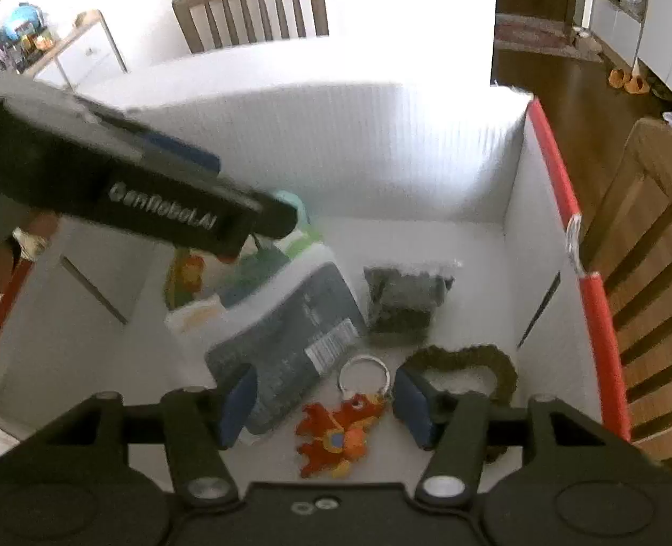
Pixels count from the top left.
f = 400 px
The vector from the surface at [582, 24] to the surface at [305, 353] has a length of 3110 millimetres.
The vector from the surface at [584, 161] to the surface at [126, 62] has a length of 1867 millimetres.
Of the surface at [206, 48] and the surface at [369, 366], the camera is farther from the surface at [206, 48].
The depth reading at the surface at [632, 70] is 1681 millimetres.
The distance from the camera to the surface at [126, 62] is 1181 millimetres.
